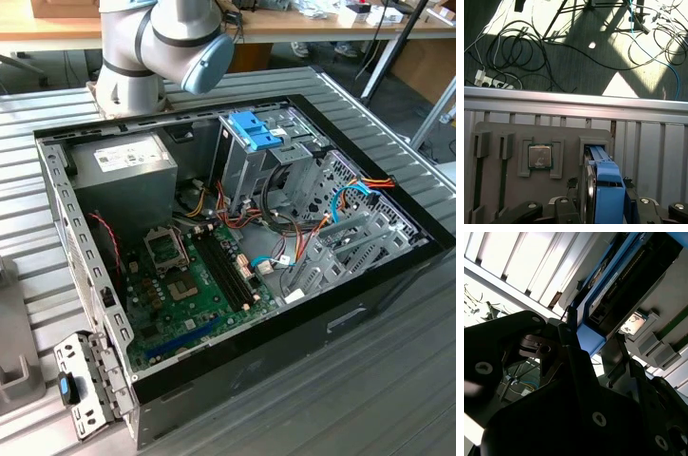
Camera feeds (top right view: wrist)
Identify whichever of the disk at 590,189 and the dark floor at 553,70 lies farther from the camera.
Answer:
The dark floor.
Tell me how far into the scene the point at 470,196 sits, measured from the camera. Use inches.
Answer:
It's 11.0 inches away.
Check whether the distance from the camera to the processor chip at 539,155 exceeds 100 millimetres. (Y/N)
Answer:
Y.
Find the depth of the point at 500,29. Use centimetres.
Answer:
Close to 116.3 centimetres.
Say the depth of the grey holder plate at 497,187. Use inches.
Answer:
About 11.0 inches from the camera.
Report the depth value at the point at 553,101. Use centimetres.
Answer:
Somewhere near 29.4 centimetres.
